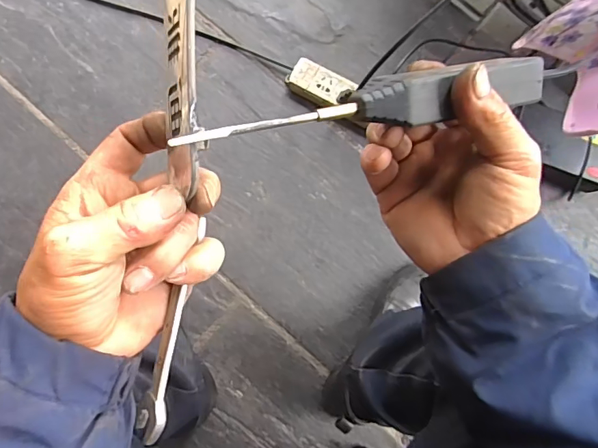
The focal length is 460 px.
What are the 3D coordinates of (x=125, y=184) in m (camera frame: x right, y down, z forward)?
(-0.094, -0.022, 0.244)

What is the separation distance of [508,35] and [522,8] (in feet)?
0.64

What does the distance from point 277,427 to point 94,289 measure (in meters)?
0.62

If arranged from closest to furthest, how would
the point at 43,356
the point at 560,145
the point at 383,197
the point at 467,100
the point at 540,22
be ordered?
1. the point at 43,356
2. the point at 467,100
3. the point at 383,197
4. the point at 560,145
5. the point at 540,22

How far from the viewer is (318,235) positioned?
2.493 feet

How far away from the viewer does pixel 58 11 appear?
0.76 meters

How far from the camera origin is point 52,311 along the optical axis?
20.3cm

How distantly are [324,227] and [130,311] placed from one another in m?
0.54

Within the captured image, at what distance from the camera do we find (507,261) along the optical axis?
252mm

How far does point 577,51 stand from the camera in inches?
28.31

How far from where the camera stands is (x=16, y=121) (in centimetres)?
73.6

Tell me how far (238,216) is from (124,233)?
57.1 cm

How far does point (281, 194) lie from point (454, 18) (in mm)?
431

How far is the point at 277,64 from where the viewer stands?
77.4 cm

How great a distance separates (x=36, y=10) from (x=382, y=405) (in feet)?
2.74

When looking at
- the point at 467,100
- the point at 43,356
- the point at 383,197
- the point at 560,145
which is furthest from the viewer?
the point at 560,145

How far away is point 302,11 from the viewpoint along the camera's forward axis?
2.593 feet

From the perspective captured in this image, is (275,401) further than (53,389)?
Yes

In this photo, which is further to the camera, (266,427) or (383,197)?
(266,427)

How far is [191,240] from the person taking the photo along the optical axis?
0.782ft

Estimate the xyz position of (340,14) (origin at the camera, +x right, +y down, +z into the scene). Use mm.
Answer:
(72, -369, 787)

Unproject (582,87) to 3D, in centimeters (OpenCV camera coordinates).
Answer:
(39.6, -19.3, 65.6)

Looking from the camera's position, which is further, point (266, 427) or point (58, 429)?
point (266, 427)
